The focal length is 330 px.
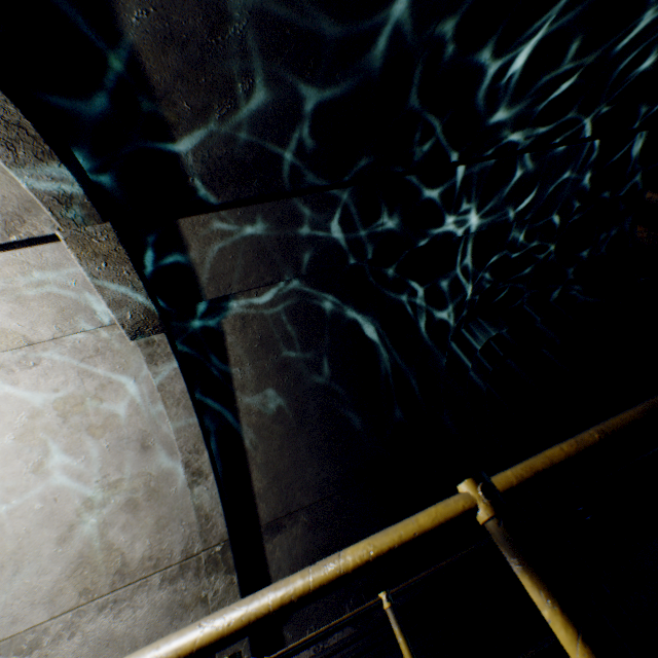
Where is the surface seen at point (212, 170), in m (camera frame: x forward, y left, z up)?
(2.42, 0.86, 1.17)

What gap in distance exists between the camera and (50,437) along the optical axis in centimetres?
312

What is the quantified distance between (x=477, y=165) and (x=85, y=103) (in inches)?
124

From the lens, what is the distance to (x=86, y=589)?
2.98 m

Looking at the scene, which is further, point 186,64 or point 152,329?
point 152,329

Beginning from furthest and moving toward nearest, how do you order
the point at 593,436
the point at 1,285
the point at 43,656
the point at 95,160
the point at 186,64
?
1. the point at 43,656
2. the point at 1,285
3. the point at 95,160
4. the point at 186,64
5. the point at 593,436

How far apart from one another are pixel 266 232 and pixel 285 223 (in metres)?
0.18

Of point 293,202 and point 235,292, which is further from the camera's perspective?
point 235,292

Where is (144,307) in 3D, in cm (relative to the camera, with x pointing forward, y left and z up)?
(274, 154, 18)

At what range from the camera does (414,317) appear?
13.5 feet

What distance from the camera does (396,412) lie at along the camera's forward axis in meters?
3.97

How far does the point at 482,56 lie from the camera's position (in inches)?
92.0

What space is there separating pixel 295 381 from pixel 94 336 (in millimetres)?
1988

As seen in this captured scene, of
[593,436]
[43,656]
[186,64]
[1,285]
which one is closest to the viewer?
[593,436]

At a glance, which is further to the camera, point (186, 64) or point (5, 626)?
point (5, 626)

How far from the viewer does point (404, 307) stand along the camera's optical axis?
13.3ft

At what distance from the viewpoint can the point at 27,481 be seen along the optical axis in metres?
3.09

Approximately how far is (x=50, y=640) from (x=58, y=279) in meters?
3.04

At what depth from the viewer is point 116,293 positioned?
101 inches

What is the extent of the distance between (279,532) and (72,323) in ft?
8.91

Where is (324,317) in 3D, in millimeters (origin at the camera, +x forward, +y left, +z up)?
(3746, 53, 135)

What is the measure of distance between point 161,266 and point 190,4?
1732 millimetres

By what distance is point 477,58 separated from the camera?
234 cm
